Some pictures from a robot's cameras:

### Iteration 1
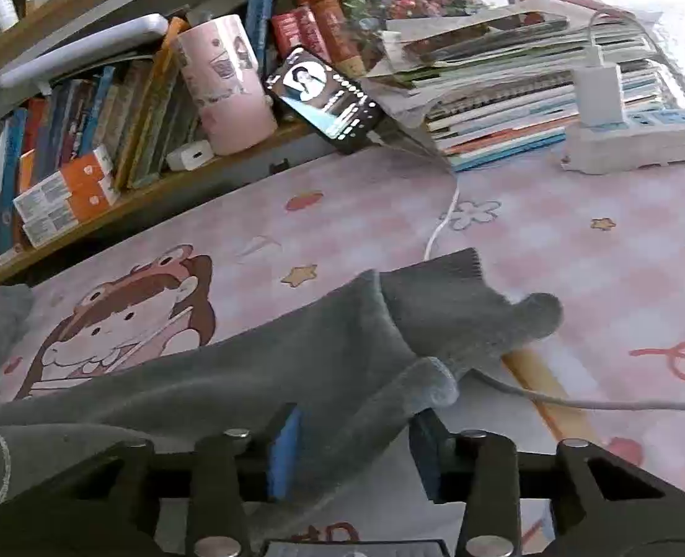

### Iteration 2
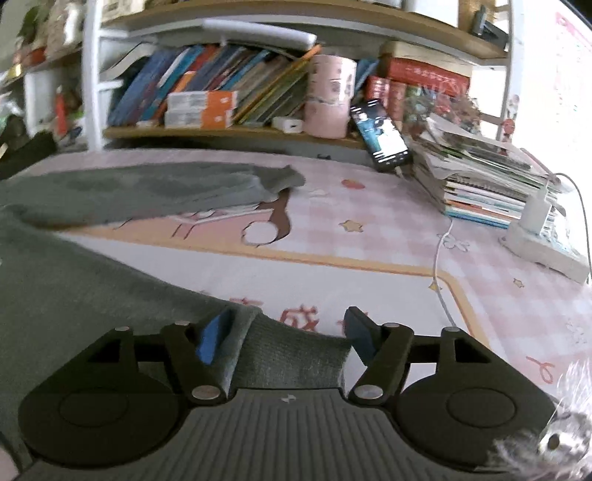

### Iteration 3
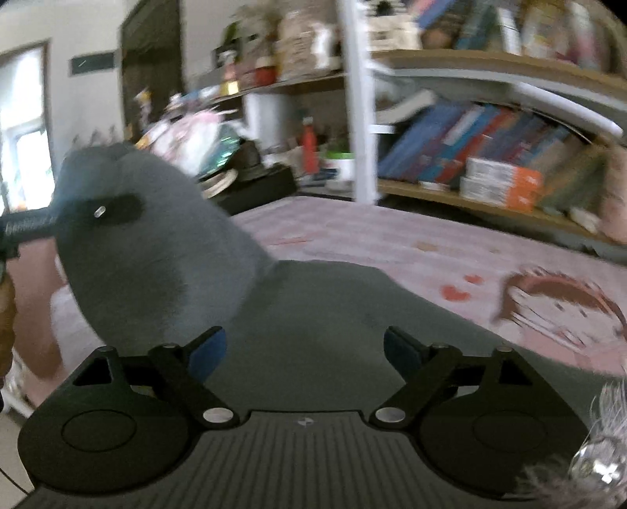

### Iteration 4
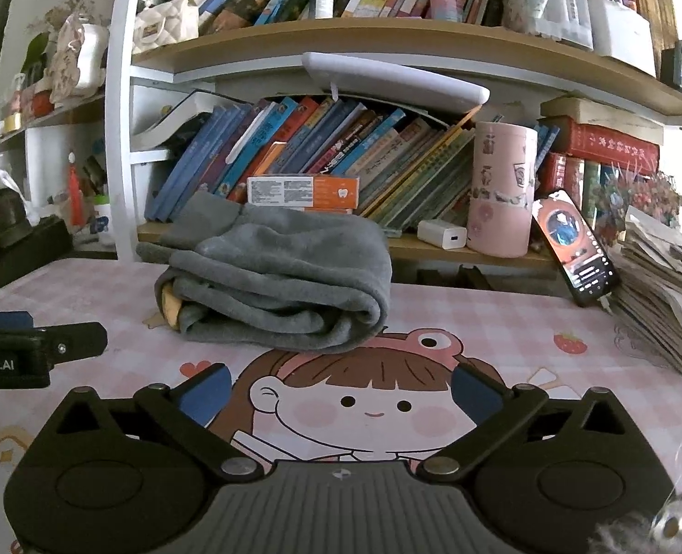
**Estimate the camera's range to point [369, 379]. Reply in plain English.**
Roughly 0.241 m from the viewpoint.

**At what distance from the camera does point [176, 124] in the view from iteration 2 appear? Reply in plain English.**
0.526 m, roughly.

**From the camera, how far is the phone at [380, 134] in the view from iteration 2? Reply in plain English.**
Approximately 0.486 m.

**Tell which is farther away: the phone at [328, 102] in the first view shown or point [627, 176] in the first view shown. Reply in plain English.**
Probably the phone at [328, 102] in the first view shown.

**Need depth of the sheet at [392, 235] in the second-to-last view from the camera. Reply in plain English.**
0.449 m or so.

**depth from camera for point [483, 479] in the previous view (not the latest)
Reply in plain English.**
I'd say 0.032 m.

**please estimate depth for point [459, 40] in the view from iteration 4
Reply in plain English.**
Point [459, 40] in the view from iteration 4 sits about 0.344 m away.

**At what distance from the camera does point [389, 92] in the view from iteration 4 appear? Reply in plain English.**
0.383 m.

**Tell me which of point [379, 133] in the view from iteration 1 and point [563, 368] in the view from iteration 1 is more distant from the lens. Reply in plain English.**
I'd go with point [379, 133] in the view from iteration 1.

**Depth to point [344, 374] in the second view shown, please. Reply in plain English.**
I'd say 0.129 m.

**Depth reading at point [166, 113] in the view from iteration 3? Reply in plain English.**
1.085 m, roughly.

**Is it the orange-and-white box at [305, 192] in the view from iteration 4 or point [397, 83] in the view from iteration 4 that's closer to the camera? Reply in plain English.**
Closer: point [397, 83] in the view from iteration 4

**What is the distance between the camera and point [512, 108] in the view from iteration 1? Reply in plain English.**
0.361 m from the camera.

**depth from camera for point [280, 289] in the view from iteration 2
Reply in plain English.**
Close to 0.199 m.

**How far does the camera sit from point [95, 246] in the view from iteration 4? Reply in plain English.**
It's 0.562 m away.

